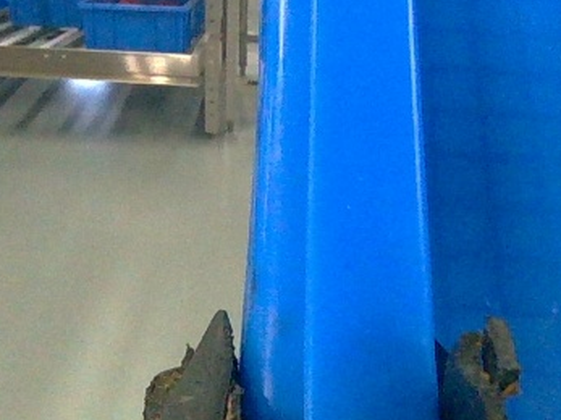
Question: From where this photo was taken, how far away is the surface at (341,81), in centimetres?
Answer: 9.1 centimetres.

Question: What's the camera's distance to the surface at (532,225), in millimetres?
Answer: 260 millimetres.

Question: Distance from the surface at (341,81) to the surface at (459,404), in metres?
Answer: 0.045 metres.

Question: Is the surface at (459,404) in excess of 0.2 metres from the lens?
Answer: No.

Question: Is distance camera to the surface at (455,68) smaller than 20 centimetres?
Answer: No.

